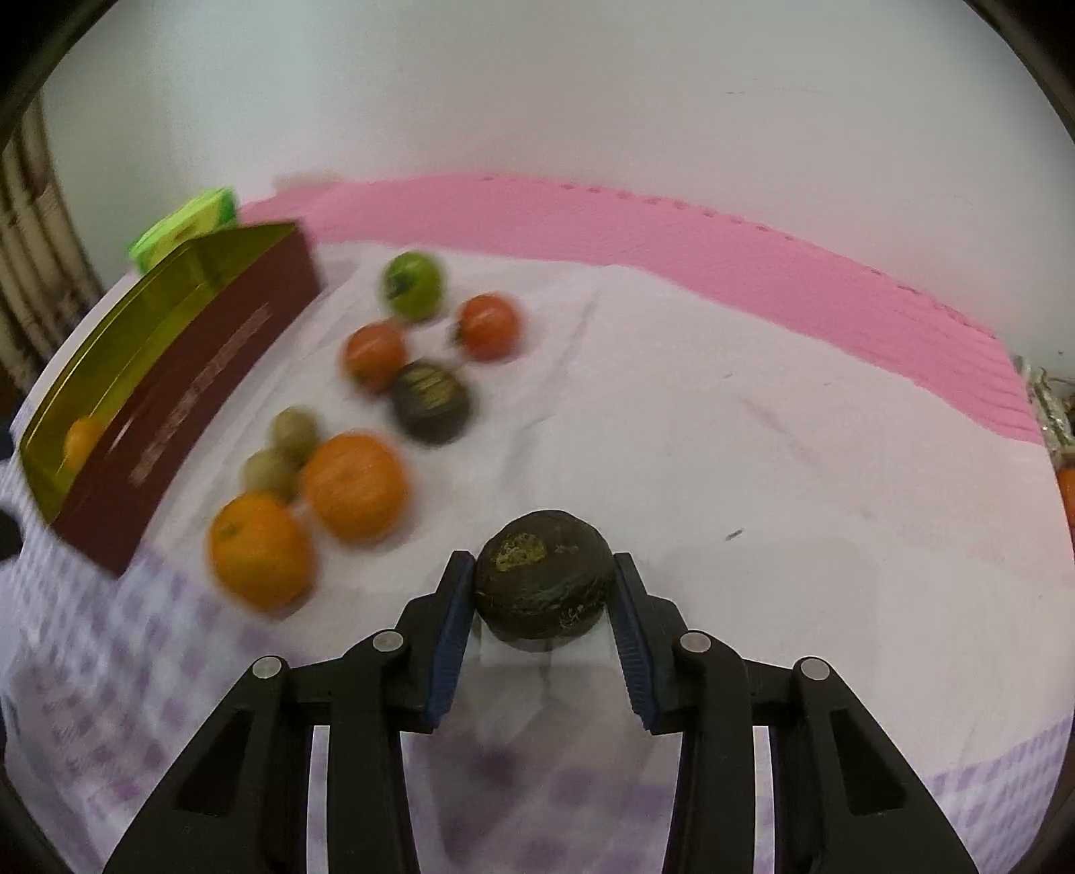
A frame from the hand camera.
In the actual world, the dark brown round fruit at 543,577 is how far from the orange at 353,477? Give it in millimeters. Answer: Approximately 69 millimeters
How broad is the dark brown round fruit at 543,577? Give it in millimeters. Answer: Approximately 37 millimeters
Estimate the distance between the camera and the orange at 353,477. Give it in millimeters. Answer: Approximately 124 millimeters
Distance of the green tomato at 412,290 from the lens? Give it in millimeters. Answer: Approximately 188 millimeters
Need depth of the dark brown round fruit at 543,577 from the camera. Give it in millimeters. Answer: Approximately 101 millimeters
